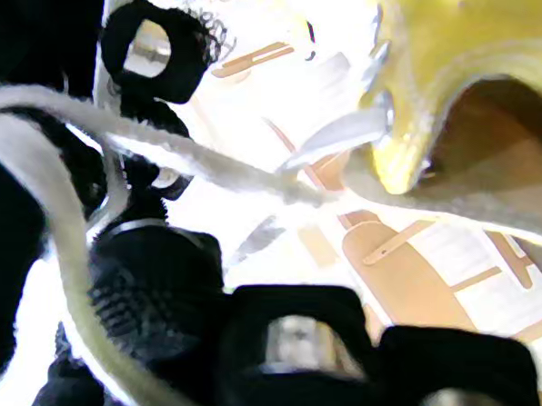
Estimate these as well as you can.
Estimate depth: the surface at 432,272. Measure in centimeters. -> 44.1
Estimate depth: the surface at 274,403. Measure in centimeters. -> 7.1
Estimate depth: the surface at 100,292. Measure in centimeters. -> 8.1
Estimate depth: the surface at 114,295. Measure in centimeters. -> 8.1
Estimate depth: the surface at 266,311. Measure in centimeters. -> 8.2
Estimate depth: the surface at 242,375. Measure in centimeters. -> 7.4
